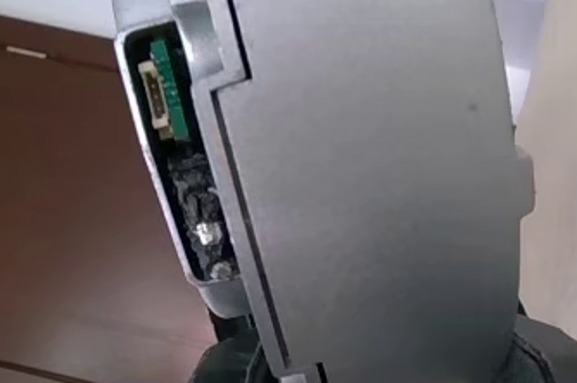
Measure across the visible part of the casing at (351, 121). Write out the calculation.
Actual size ≈ 3.3 cm
Endpoints: (207, 154), (507, 87)
Size in the image = sqrt((507 - 207)^2 + (154 - 87)^2) = 307 px
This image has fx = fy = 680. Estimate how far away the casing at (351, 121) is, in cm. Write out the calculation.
Depth = focal length * actual size / size in the image = 680 * 3.3 / 307 = 7.3 cm
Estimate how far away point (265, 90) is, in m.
0.070
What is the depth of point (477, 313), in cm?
8.1
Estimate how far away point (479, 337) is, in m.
0.082
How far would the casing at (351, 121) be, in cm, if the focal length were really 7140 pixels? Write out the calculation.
Depth = focal length * actual size / size in the image = 7140 * 3.3 / 307 = 76.7 cm
